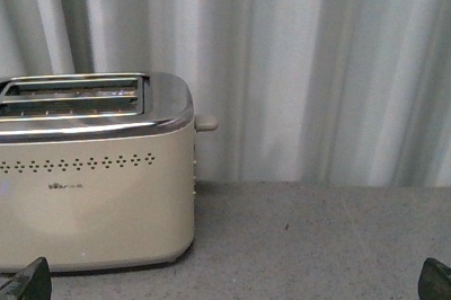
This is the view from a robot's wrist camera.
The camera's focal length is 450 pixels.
the toaster sideways distance from gripper	Left: 11.9 centimetres
gripper advance to level with the toaster	28.9 centimetres
